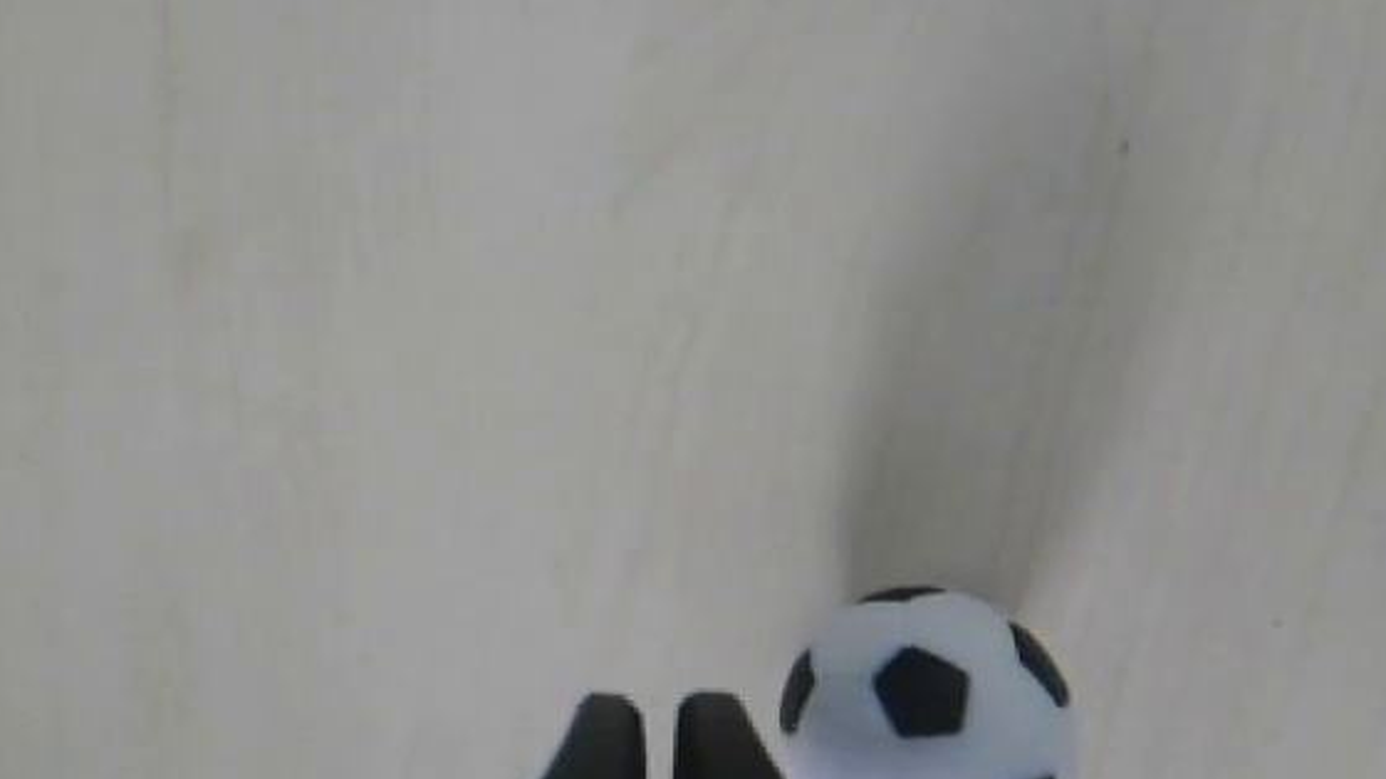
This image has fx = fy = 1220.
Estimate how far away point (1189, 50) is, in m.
0.148
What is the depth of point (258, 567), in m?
0.171
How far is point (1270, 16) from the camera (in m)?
0.146
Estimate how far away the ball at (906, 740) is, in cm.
14.0
